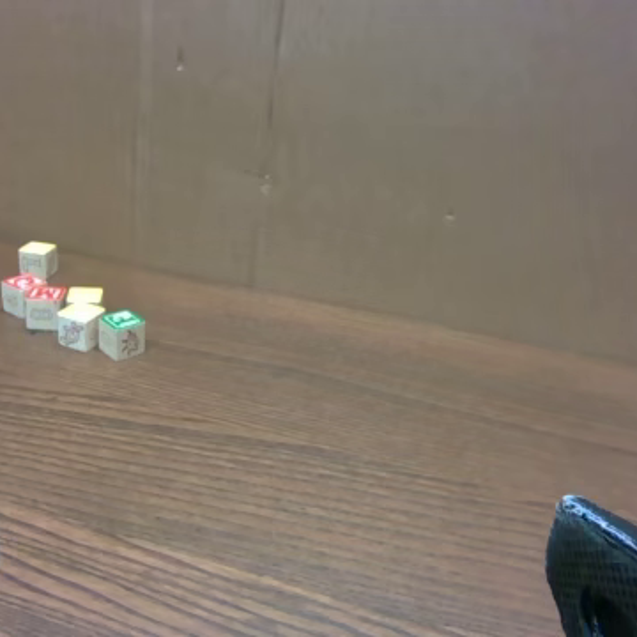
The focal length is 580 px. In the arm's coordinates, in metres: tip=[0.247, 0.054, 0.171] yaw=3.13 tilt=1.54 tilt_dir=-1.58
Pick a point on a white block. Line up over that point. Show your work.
White block: at (121, 324)
Going straight down, the gripper lands: below the picture
Offset right in the picture ~ -0.109 m
Offset up in the picture ~ 0.354 m
Picture right, in the arm's axes = (cos(yaw), sin(yaw)) = (cos(3.13), sin(3.13)) = (-1.000, 0.012)
Picture up, in the arm's axes = (-sin(yaw), cos(yaw)) = (-0.012, -1.000)
Move = offset right * picture right + offset up * picture up = -0.109 * (-1.000, 0.012) + 0.354 * (-0.012, -1.000) = (0.105, -0.355) m
Goal = tip + move = (0.247, 0.054) + (0.105, -0.355) = (0.352, -0.301) m
Length of the move = sqrt(0.105**2 + (-0.355)**2) = 0.370 m
Lined up before the move (within 0.02 m)? 0.370 >= 0.02, so no
